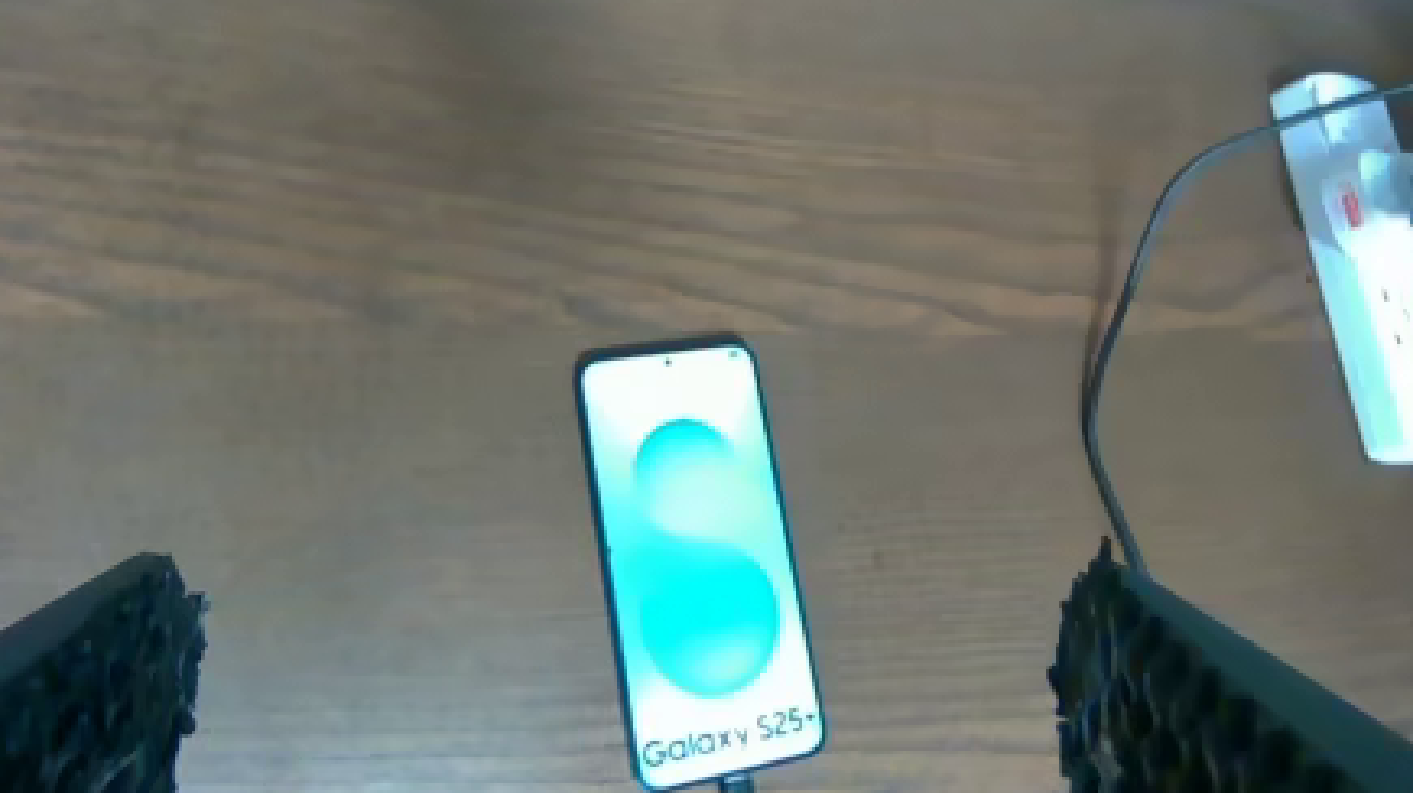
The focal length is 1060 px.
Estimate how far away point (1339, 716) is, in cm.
6.6
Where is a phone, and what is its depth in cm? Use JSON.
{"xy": [690, 524], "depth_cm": 40.3}
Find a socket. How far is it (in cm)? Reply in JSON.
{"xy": [1356, 177], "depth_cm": 51.5}
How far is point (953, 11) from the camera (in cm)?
53.4
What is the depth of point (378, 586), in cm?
37.0
